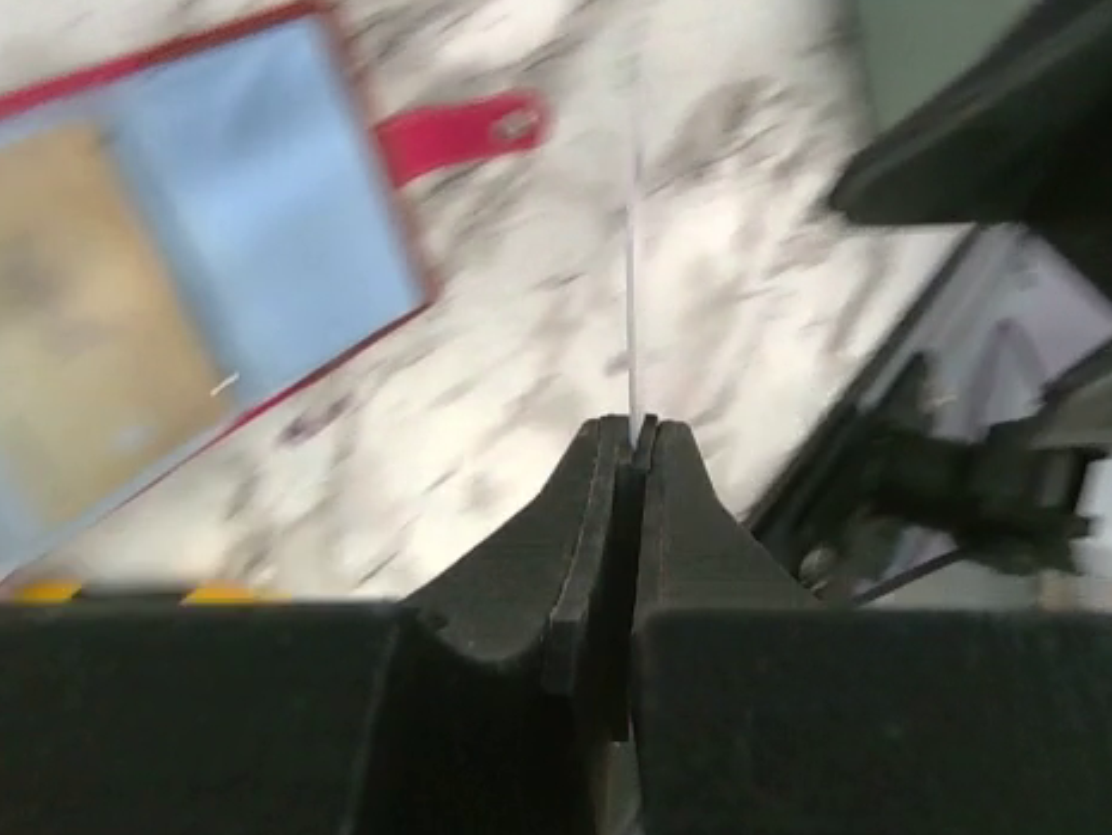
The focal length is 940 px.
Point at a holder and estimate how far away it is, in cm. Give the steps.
Position in the image: (269, 192)
Endpoints: (79, 75), (286, 394)
Size in pixels = sqrt((286 - 79)^2 + (394 - 75)^2) = 380 px
Real size: about 9.8 cm
Distance from the camera = focal length * real size / size in pixels = 940 * 9.8 / 380 = 24.2 cm
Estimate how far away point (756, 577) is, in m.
0.083
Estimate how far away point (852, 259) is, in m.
0.578
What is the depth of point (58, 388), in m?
0.221
